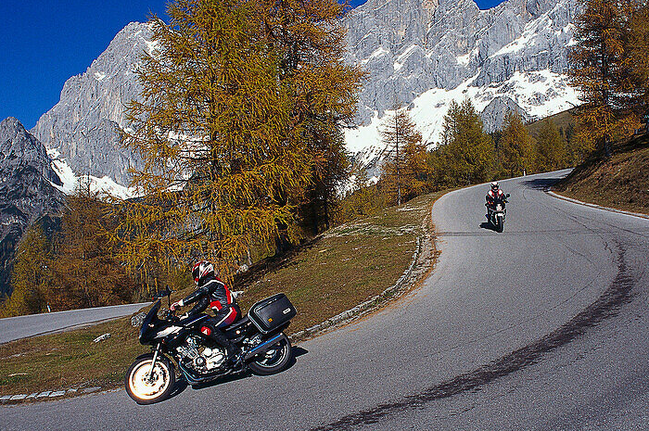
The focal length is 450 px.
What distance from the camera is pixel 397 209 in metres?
29.8

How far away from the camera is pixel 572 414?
415 centimetres

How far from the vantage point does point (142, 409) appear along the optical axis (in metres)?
6.15

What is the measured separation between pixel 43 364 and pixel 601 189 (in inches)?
990

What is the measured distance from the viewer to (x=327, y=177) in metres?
22.9

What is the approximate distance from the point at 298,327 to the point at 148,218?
6764 millimetres

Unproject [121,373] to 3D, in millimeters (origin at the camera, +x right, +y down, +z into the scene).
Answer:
(-3491, 2761, 7982)

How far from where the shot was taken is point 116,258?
13.1m

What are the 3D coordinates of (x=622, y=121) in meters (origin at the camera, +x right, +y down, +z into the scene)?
(17.13, -5.36, 24.77)

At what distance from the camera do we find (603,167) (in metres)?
25.7

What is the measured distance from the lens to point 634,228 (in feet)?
45.6

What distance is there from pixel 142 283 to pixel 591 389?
119 ft

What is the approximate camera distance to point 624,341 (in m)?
5.79

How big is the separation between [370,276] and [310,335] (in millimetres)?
3862

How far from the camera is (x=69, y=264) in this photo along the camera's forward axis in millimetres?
33826

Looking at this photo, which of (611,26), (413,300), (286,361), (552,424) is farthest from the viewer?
(611,26)

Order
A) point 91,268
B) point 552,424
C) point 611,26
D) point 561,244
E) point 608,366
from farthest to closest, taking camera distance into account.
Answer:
point 91,268 → point 611,26 → point 561,244 → point 608,366 → point 552,424

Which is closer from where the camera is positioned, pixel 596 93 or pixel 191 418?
pixel 191 418

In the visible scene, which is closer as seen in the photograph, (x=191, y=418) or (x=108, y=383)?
(x=191, y=418)

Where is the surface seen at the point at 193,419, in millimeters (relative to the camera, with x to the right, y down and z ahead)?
(-1556, 2449, 5440)

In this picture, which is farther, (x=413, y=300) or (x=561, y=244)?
(x=561, y=244)

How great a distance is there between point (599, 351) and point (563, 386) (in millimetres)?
1238

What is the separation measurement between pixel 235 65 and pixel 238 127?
193 centimetres
